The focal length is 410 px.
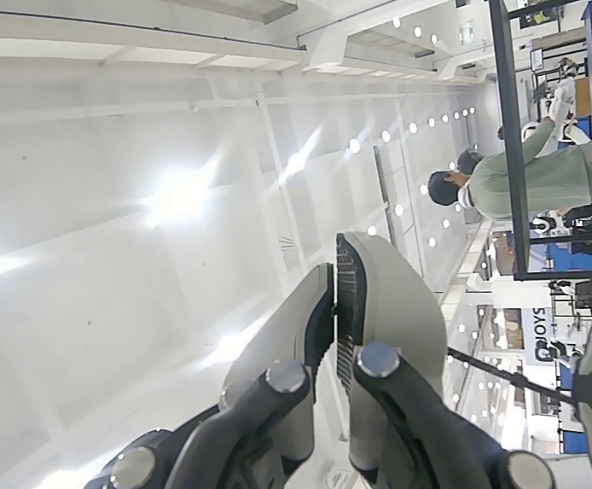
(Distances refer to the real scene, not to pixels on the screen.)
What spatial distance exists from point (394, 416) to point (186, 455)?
0.131 ft

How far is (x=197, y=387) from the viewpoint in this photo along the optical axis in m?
4.33

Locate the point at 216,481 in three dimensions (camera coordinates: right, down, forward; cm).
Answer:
(-1.3, 4.0, 6.8)

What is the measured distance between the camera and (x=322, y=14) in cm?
495.1

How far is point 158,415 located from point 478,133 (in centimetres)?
710.1

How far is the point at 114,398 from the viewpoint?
151.20 inches

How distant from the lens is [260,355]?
0.10m

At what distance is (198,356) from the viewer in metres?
4.37

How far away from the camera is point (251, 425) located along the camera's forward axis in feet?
0.26

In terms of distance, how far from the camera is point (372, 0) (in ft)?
15.76

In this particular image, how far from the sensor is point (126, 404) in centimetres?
390.2

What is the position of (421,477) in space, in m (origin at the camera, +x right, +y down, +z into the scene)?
(0.023, 0.041, 0.069)

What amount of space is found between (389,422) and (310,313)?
35 mm

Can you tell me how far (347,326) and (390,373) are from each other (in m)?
0.03

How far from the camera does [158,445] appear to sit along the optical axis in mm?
79

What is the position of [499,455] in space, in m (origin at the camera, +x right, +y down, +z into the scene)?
(0.037, 0.037, 0.068)
